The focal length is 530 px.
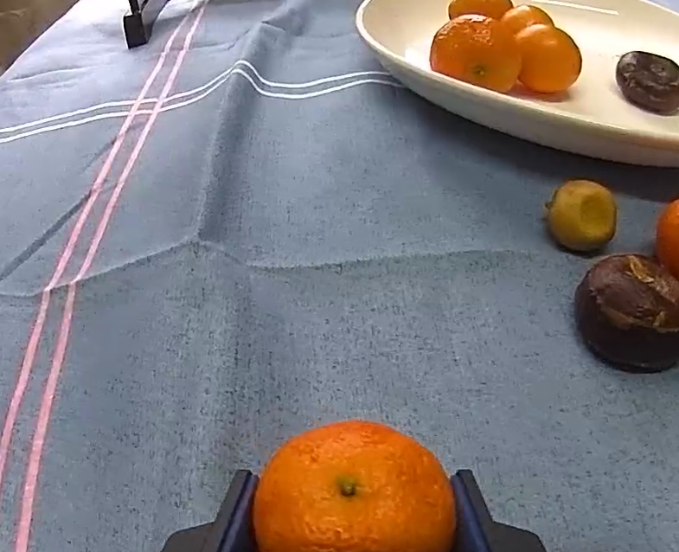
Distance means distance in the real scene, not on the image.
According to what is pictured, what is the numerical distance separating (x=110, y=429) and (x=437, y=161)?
0.164 metres

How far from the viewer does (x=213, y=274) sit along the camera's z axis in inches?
7.00

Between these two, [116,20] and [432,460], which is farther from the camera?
[116,20]

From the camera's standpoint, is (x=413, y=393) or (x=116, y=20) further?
(x=116, y=20)

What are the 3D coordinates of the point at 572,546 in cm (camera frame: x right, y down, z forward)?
(5.8, 6.5, 11.0)

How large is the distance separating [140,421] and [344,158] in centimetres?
13.7

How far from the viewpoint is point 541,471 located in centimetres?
12.6

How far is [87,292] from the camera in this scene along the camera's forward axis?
0.181m

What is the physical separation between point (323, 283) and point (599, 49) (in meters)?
0.272

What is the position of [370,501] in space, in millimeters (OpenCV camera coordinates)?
(6, 41, 92)

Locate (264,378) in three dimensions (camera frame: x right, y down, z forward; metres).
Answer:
(-0.022, 0.029, 0.151)

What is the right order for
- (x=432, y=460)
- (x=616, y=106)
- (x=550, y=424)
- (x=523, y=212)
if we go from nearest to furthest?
(x=432, y=460) → (x=550, y=424) → (x=523, y=212) → (x=616, y=106)

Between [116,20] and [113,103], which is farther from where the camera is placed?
[116,20]

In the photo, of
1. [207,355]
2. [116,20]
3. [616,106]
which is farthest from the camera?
[116,20]

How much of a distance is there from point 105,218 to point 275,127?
0.089 metres

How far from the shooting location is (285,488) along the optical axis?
0.097m

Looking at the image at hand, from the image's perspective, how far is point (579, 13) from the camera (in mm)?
337

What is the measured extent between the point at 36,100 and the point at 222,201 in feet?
0.705

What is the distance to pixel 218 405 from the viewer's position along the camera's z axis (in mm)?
145

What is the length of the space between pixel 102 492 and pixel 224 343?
0.190 ft

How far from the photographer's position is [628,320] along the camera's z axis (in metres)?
0.136

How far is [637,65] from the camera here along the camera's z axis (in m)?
0.244

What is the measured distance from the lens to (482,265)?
0.177 m
